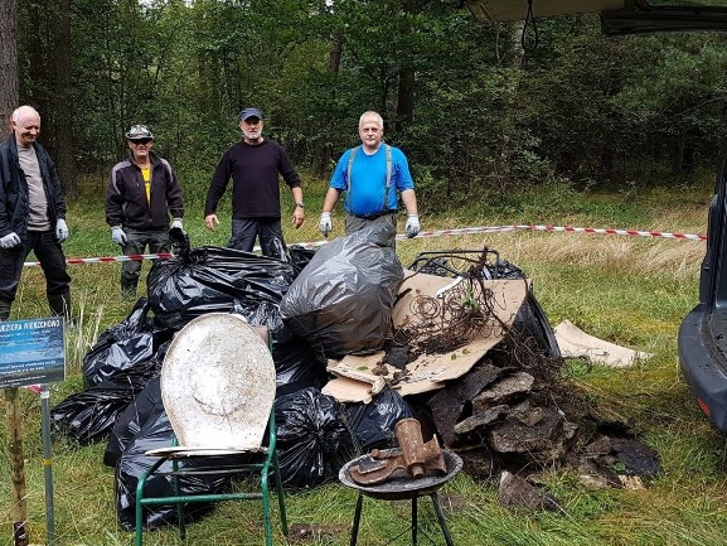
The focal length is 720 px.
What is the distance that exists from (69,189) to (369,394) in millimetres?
13620

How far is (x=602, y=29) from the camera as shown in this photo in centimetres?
450

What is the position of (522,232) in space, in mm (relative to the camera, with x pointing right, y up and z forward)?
(2102, 537, 9753)

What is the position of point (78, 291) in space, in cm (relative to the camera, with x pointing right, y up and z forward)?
(-260, -17, 647)

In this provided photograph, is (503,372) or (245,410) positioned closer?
(245,410)

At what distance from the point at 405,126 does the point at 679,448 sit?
1110 centimetres

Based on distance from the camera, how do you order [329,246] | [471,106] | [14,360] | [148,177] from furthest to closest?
[471,106], [148,177], [329,246], [14,360]

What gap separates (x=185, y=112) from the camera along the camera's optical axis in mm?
18510

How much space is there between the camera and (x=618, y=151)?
16954 mm

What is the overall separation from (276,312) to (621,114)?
14.1 m

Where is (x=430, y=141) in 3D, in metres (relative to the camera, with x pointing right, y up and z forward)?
(1.22, 2.42, 13.41)

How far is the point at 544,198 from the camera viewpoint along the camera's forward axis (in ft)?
41.2

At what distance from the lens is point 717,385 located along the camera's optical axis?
2.68 metres

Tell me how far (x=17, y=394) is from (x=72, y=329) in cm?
258

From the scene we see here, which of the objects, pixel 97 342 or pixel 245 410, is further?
pixel 97 342

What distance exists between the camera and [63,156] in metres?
15.2

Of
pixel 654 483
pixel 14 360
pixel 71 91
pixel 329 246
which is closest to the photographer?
pixel 14 360

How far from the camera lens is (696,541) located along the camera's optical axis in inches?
96.1

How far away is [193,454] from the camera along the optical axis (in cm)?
242

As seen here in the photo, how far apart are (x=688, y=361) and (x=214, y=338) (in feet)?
6.33

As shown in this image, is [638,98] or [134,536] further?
[638,98]

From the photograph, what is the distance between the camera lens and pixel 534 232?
9.68m

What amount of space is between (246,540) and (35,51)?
1659 centimetres
